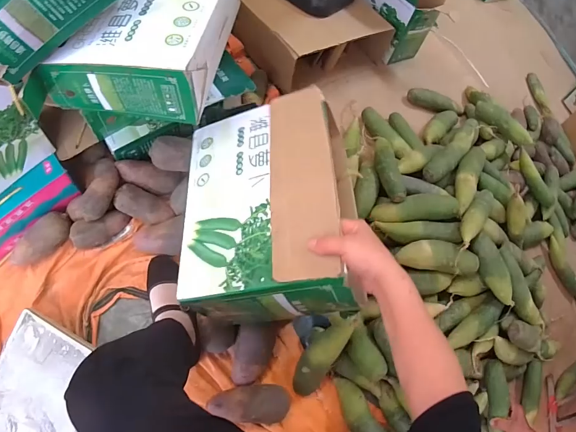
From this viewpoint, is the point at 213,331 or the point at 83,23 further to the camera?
the point at 213,331

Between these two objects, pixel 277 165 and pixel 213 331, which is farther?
pixel 213 331

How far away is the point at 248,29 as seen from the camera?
3.193 ft

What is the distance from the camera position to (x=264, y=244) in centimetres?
52.4

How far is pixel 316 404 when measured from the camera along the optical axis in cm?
73.8

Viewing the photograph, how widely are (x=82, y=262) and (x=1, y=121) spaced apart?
1.213ft

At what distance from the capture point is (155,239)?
2.512 ft

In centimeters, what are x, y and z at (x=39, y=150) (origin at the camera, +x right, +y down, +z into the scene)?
(-50.3, -15.5, 66.0)

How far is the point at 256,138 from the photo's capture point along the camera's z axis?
0.635m

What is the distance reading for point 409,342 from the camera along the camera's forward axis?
395mm

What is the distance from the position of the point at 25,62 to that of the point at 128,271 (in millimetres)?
498

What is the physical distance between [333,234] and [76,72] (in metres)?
0.452

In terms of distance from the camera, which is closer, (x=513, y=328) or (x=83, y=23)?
(x=83, y=23)

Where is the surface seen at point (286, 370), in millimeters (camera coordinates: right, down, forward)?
(6, 323, 756)

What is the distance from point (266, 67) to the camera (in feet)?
3.243

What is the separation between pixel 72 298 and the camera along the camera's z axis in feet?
2.366

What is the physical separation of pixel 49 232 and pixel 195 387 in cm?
47.0

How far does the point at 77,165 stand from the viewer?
2.635ft

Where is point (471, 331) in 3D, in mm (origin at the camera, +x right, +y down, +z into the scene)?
(415, 228, 736)

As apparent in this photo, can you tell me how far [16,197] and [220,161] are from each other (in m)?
0.450

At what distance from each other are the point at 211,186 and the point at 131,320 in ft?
1.199
